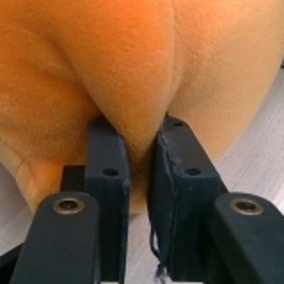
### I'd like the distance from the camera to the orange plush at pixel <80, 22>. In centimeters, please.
9.1 centimeters.

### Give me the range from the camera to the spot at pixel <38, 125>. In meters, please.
0.097 meters.

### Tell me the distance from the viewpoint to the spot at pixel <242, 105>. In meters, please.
0.126 meters.

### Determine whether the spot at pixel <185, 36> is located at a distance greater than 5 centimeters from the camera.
Yes.

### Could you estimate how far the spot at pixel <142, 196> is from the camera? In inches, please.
4.1 inches.

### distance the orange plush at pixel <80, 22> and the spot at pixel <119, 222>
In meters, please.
0.048 meters.

